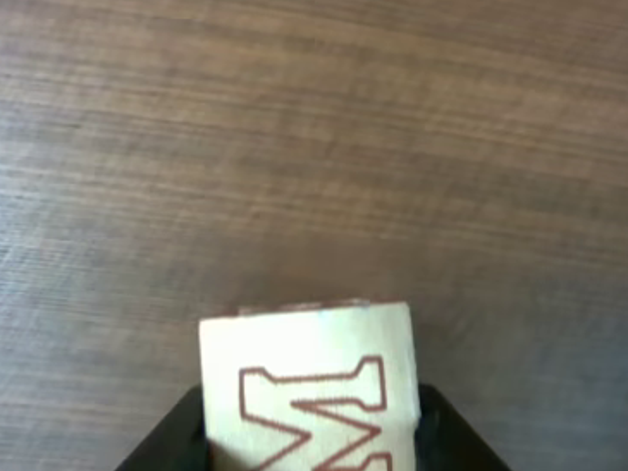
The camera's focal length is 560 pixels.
Query: Fingertips to the pale block at (x=308, y=373): how far? I need it in millimeters. Don't use digits.
Result: Twenty-four millimetres.
